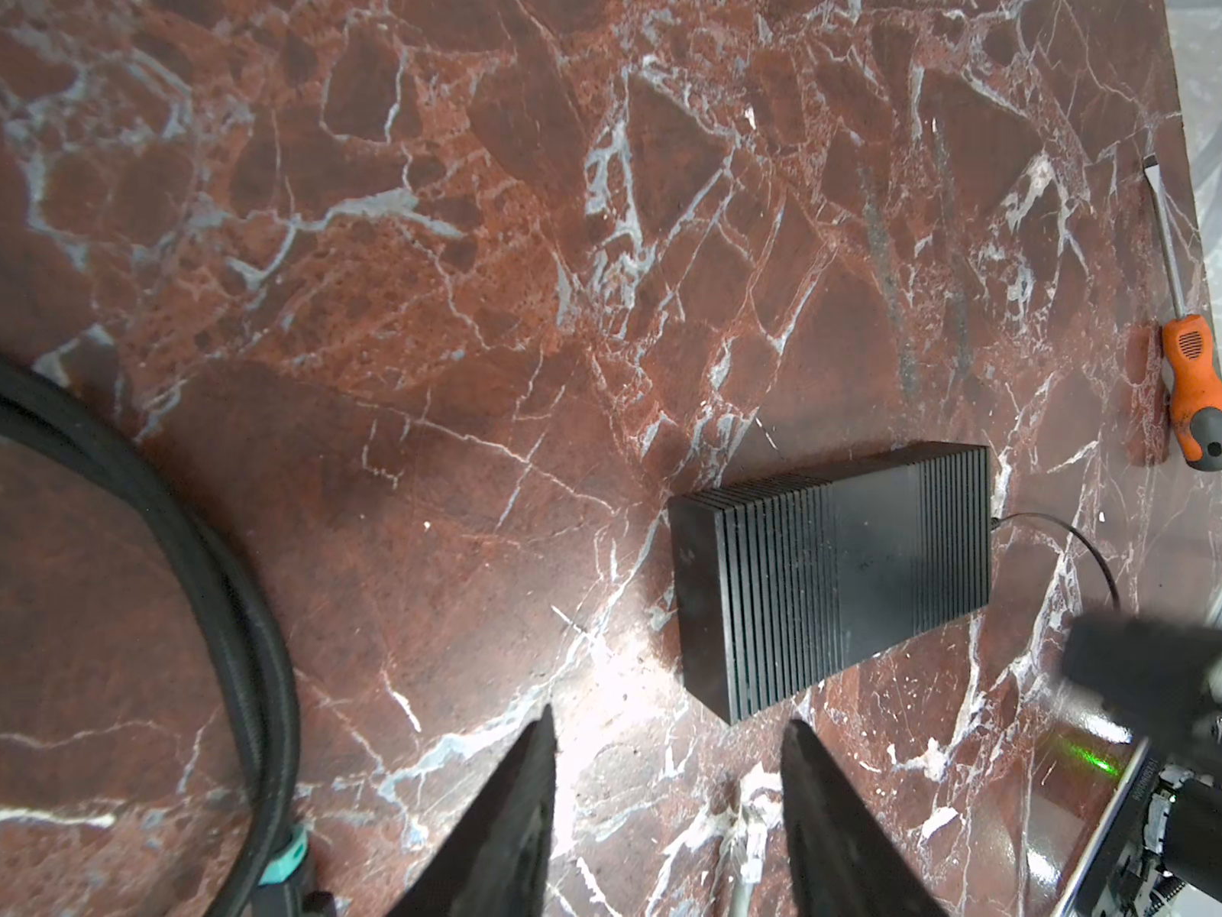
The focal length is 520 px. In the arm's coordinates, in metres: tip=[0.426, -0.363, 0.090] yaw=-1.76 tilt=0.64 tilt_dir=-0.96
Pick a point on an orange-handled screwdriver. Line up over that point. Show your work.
Orange-handled screwdriver: pixel (1199, 398)
Going straight down, the gripper lands at: (551, 626)
Offset right in the picture ≈ 0.421 m
Offset up in the picture ≈ 0.081 m
Picture right, in the arm's axes = (cos(yaw), sin(yaw)) = (cos(-1.76), sin(-1.76)) = (-0.188, -0.982)
Picture up, in the arm's axes = (-sin(yaw), cos(yaw)) = (0.982, -0.188)
Move = offset right × picture right + offset up × picture up = 0.421 × (-0.188, -0.982) + 0.081 × (0.982, -0.188) = (0.000, -0.429) m
Target = tip + move = (0.426, -0.363) + (0.000, -0.429) = (0.426, -0.792) m
Distance to move = √(0.000² + (-0.429)²) = 0.429 m
Lined up to begin with (within 0.02 m)? 0.429 ≥ 0.02, so no
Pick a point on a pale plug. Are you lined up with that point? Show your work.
Pale plug: pixel (741, 834)
Going straight down, the gripper lands at: (551, 626)
Offset right in the picture ≈ 0.075 m
Offset up in the picture ≈ -0.090 m
Picture right, in the arm's axes = (cos(yaw), sin(yaw)) = (cos(-1.76), sin(-1.76)) = (-0.188, -0.982)
Picture up, in the arm's axes = (-sin(yaw), cos(yaw)) = (0.982, -0.188)
Move = offset right × picture right + offset up × picture up = 0.075 × (-0.188, -0.982) + (-0.090) × (0.982, -0.188) = (-0.102, -0.057) m
Target = tip + move = (0.426, -0.363) + (-0.102, -0.057) = (0.324, -0.420) m
Distance to move = √((-0.102)² + (-0.057)²) = 0.117 m
Lined up (within 0.02 m)? 0.117 ≥ 0.02, so no
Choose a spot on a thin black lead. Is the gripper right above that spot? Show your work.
Thin black lead: pixel (1054, 516)
Going straight down, the gripper lands at: (551, 626)
Offset right in the picture ≈ 0.293 m
Offset up in the picture ≈ 0.013 m
Picture right, in the arm's axes = (cos(yaw), sin(yaw)) = (cos(-1.76), sin(-1.76)) = (-0.188, -0.982)
Picture up, in the arm's axes = (-sin(yaw), cos(yaw)) = (0.982, -0.188)
Move = offset right × picture right + offset up × picture up = 0.293 × (-0.188, -0.982) + 0.013 × (0.982, -0.188) = (-0.042, -0.290) m
Target = tip + move = (0.426, -0.363) + (-0.042, -0.290) = (0.384, -0.653) m
Distance to move = √((-0.042)² + (-0.290)²) = 0.293 m
Lined up (within 0.02 m)? 0.293 ≥ 0.02, so no
